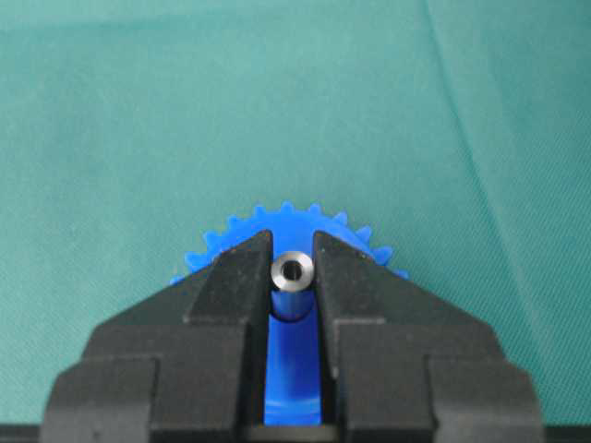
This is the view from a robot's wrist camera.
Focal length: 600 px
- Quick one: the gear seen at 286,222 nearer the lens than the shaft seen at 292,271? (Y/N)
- N
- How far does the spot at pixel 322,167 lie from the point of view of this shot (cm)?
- 24.6 cm
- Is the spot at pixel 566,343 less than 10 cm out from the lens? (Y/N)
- N
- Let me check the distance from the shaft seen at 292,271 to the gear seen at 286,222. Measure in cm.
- 4.5 cm
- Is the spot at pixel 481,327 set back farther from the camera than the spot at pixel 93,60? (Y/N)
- N
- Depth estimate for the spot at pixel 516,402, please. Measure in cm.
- 7.9 cm
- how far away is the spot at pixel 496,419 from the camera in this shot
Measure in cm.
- 7.7 cm
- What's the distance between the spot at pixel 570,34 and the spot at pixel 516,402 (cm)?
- 24.7 cm
